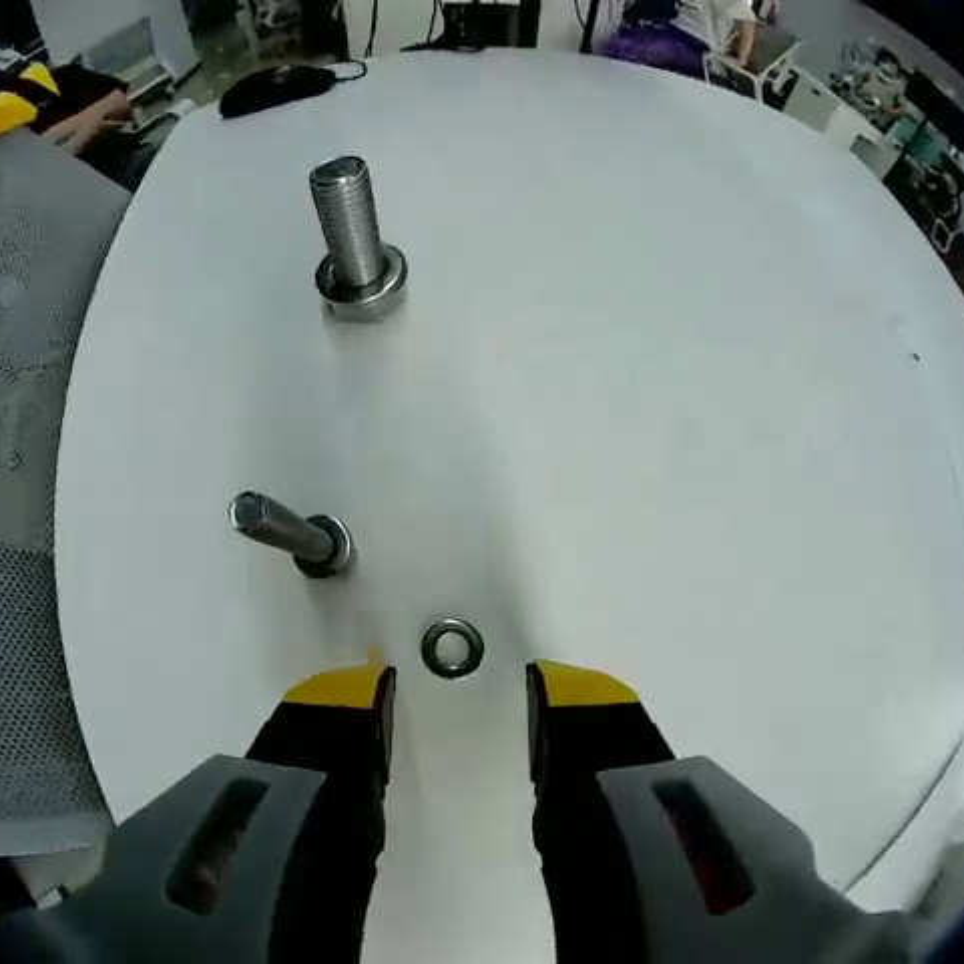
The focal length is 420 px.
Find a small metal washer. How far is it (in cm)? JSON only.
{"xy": [452, 647], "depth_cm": 12.8}
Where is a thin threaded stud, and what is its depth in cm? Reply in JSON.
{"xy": [290, 535], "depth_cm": 9.3}
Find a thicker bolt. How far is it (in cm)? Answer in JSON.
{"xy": [354, 237], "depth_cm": 12.5}
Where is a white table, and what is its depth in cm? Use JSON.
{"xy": [697, 402], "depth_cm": 15.3}
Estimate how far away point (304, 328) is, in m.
0.16
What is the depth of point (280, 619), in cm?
13.1
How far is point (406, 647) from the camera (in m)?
0.13
